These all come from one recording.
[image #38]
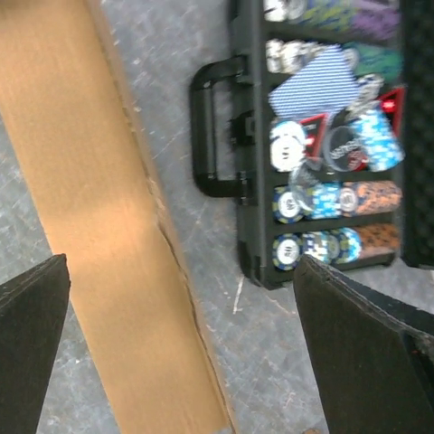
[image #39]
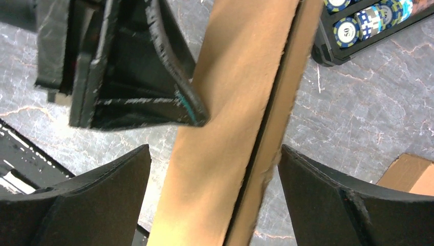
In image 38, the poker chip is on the right.
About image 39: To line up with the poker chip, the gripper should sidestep right.
